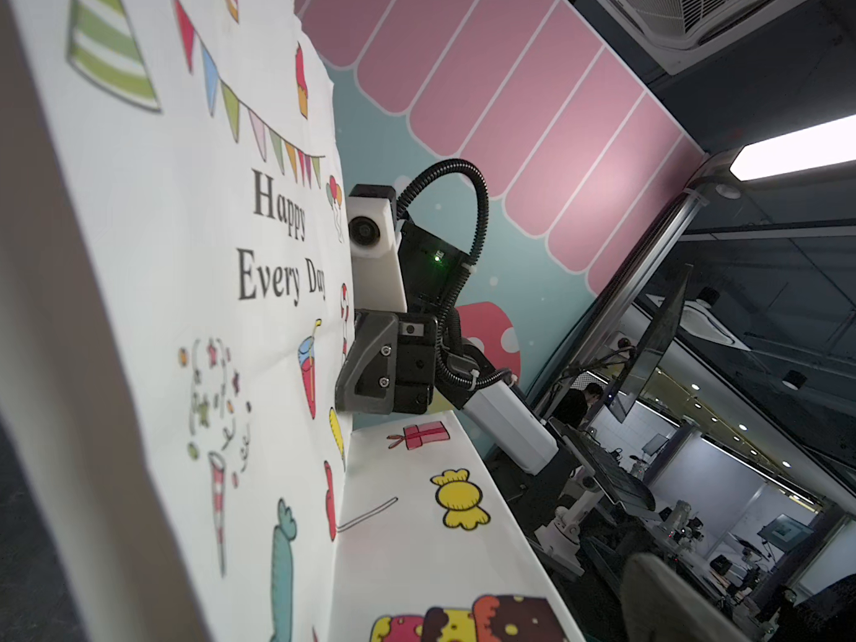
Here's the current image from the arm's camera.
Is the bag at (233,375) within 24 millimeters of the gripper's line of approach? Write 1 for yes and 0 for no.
0
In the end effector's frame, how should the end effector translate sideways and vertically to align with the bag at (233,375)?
left 38 millimeters, up 45 millimeters
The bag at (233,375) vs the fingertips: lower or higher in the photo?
higher
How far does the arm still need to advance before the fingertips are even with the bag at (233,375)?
13 millimeters
